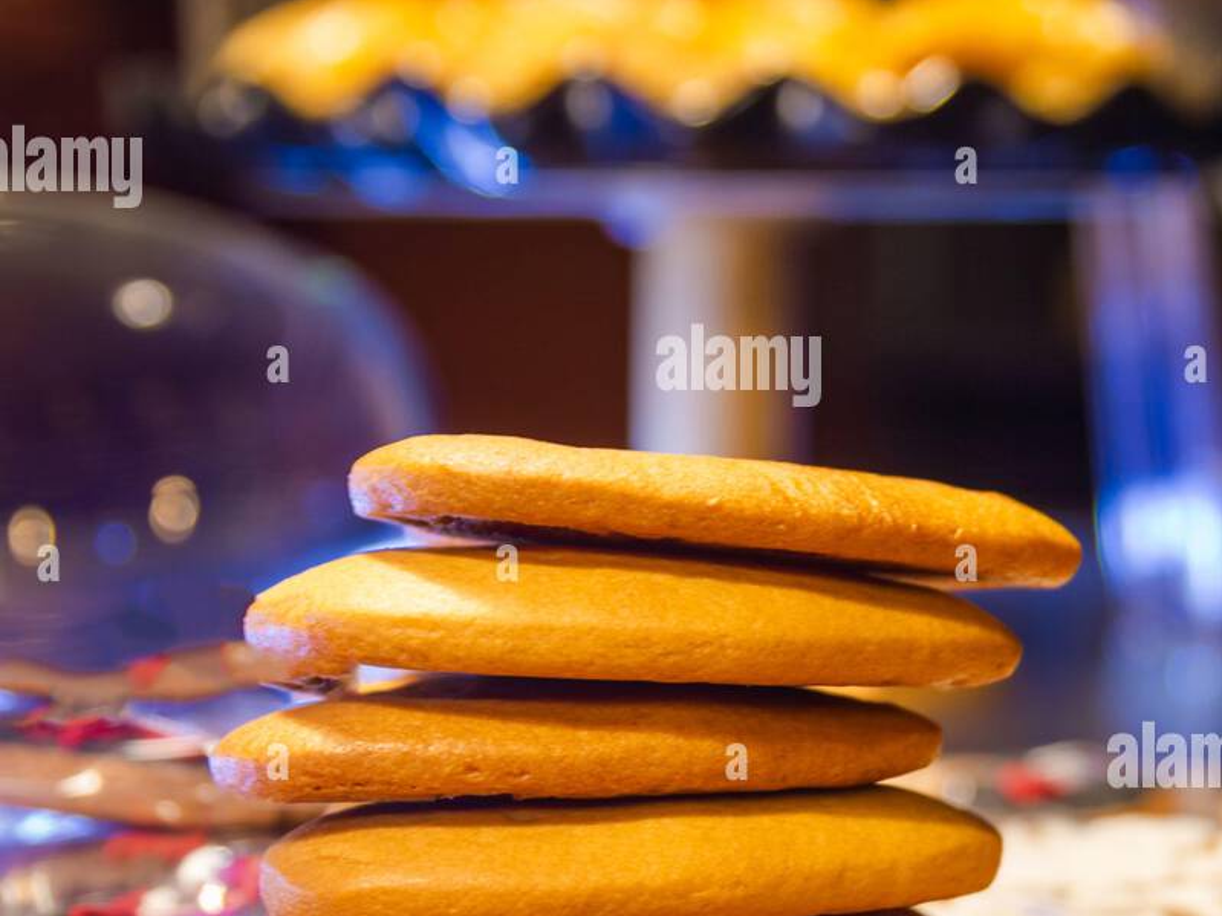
The estimated depth of the gingerbread cookie at (623, 618) from the camera is 396 millimeters.
Behind pixel (373, 881), at a greater camera distance, sits pixel (308, 511), by 188 millimeters.
Relative to the camera, pixel (1037, 286) sits at a depth of 1077 millimeters.
The camera depth at pixel (297, 766) is 400 millimeters.
Straight-line distance, pixel (297, 766) to the gingerbread cookie at (623, 618): 47 millimeters.
